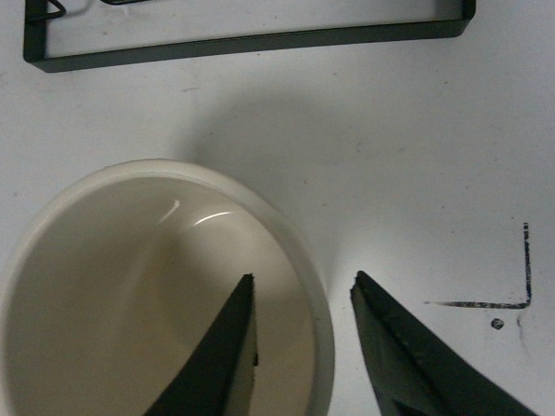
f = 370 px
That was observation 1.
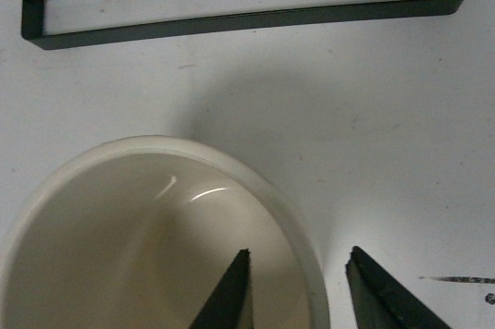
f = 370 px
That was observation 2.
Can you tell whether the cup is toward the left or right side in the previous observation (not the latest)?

Left.

